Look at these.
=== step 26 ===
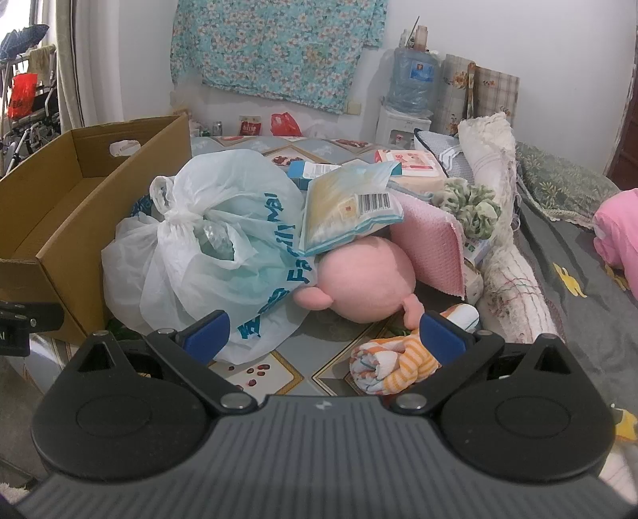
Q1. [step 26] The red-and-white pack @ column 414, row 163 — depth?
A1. The distance from the camera to the red-and-white pack @ column 414, row 163 is 18.6 inches.

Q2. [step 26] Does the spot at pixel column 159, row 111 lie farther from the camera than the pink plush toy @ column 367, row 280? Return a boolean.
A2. true

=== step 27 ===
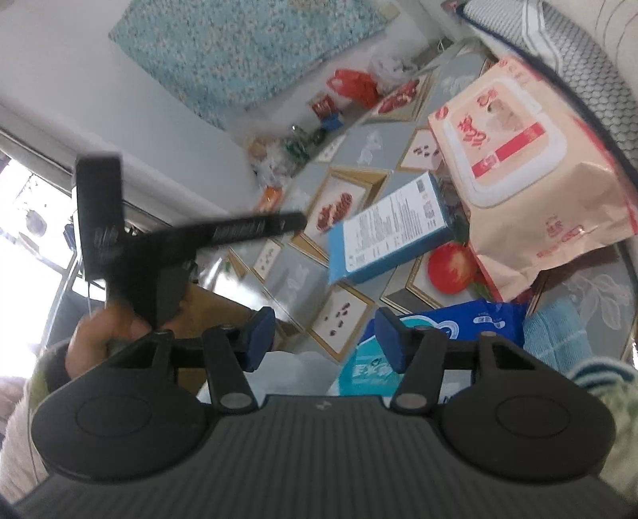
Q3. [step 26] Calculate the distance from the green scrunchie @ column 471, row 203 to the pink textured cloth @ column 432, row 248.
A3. Measured in 3D, the distance from the green scrunchie @ column 471, row 203 to the pink textured cloth @ column 432, row 248 is 4.3 inches.

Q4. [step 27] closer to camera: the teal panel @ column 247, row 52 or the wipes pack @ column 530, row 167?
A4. Of the wipes pack @ column 530, row 167 and the teal panel @ column 247, row 52, the one nearer the lens is the wipes pack.

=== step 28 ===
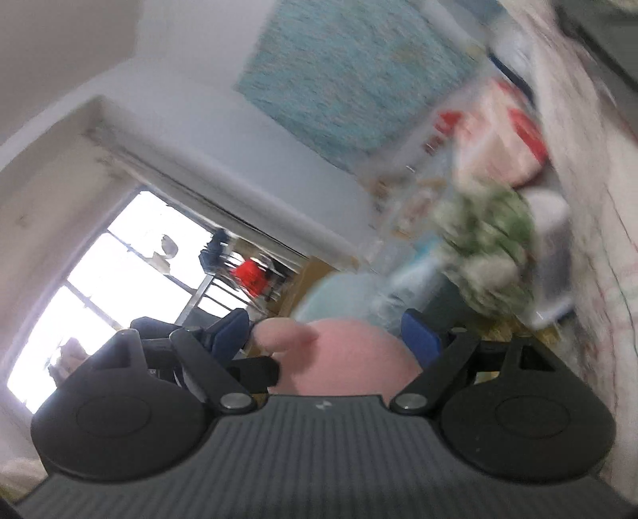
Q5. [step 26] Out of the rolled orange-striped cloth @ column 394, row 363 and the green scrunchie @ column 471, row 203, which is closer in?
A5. Between the rolled orange-striped cloth @ column 394, row 363 and the green scrunchie @ column 471, row 203, the one that comes first in depth is the rolled orange-striped cloth.

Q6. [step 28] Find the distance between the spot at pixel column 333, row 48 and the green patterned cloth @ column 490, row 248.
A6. The vector from the spot at pixel column 333, row 48 to the green patterned cloth @ column 490, row 248 has a length of 73.4 inches.

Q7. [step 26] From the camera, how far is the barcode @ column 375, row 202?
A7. The depth of the barcode @ column 375, row 202 is 10.3 inches.

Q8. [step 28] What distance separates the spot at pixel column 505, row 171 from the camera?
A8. The scene depth at the spot at pixel column 505, row 171 is 9.5 inches.

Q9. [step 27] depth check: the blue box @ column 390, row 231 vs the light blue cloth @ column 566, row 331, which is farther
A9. Between the blue box @ column 390, row 231 and the light blue cloth @ column 566, row 331, the more distant from the lens is the blue box.

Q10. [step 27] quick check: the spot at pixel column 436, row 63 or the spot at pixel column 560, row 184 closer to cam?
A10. Looking at the spot at pixel column 436, row 63 and the spot at pixel column 560, row 184, what sits nearer the lens is the spot at pixel column 560, row 184.

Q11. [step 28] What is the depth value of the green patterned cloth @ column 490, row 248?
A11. The distance between the lens and the green patterned cloth @ column 490, row 248 is 5.6 inches.

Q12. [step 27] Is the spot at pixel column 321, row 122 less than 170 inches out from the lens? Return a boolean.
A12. true

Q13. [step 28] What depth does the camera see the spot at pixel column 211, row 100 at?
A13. The spot at pixel column 211, row 100 lies at roughly 78.2 inches from the camera.

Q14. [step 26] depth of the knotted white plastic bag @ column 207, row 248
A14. The image puts the knotted white plastic bag @ column 207, row 248 at a depth of 8.5 inches.

